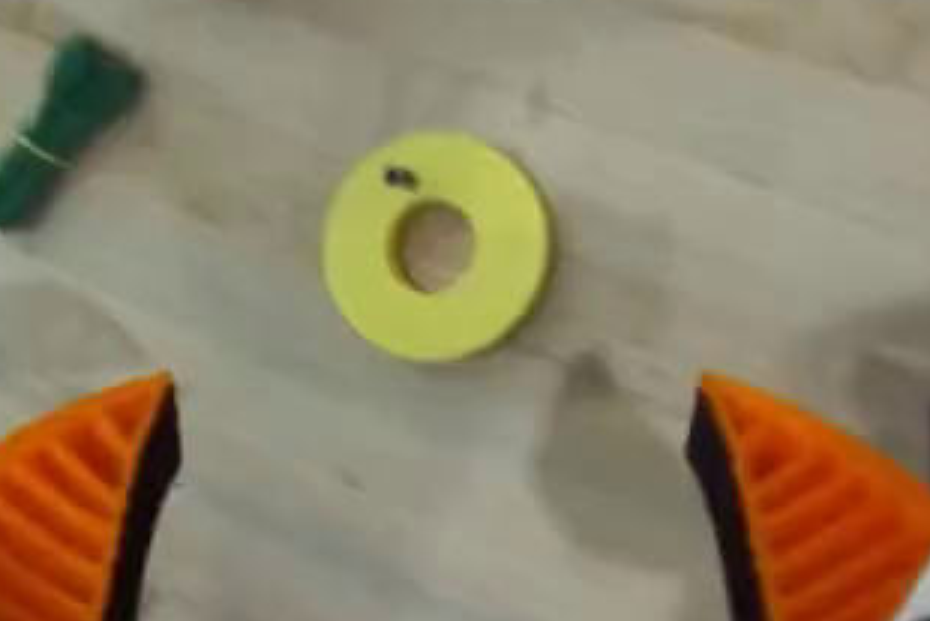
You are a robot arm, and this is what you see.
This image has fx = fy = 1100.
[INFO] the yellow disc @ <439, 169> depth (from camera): 42.4 cm
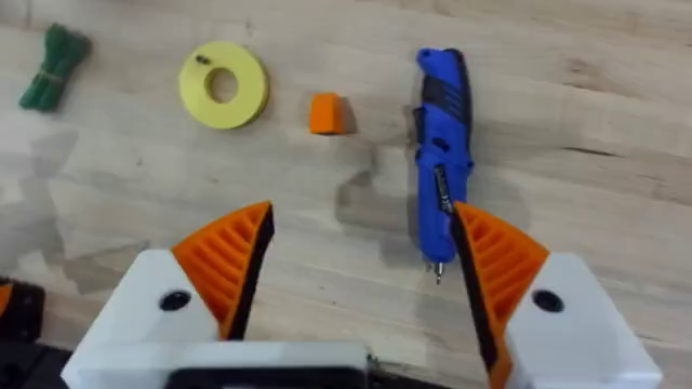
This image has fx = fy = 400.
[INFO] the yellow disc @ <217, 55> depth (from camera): 40.3 cm
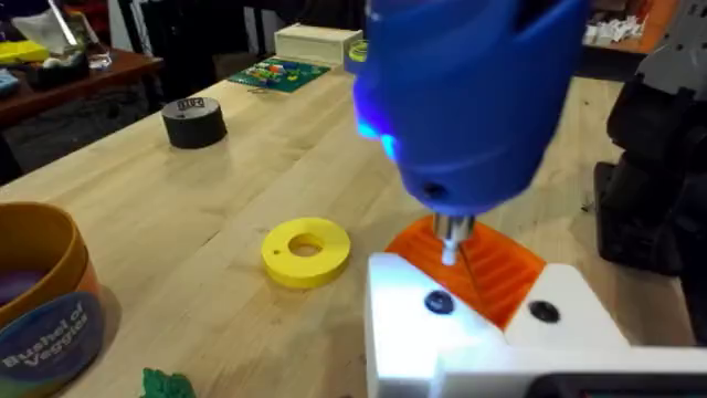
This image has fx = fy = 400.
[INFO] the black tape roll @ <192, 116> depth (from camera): 59.4 cm
